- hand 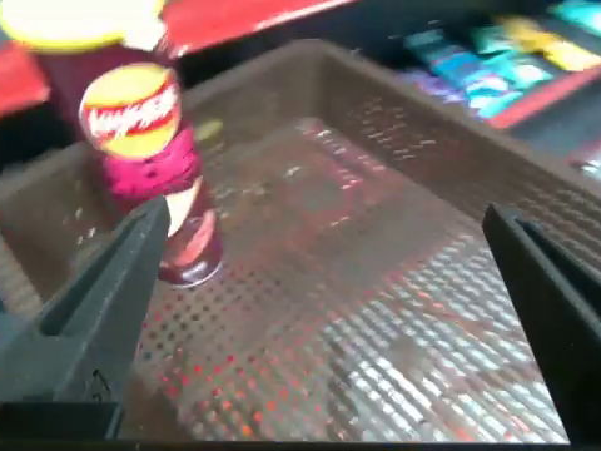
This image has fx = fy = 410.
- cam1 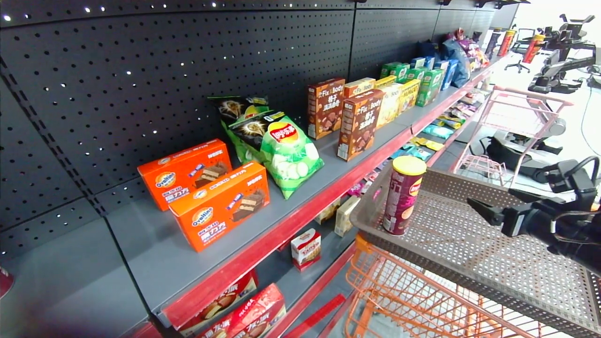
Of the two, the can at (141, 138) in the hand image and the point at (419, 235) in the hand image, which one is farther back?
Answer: The point at (419, 235) in the hand image
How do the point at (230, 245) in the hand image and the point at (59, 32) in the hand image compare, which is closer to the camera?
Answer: The point at (59, 32) in the hand image
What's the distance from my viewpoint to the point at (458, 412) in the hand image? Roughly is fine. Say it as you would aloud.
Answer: Twenty-nine centimetres
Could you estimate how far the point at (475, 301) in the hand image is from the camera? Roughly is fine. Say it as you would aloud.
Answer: Thirty-four centimetres
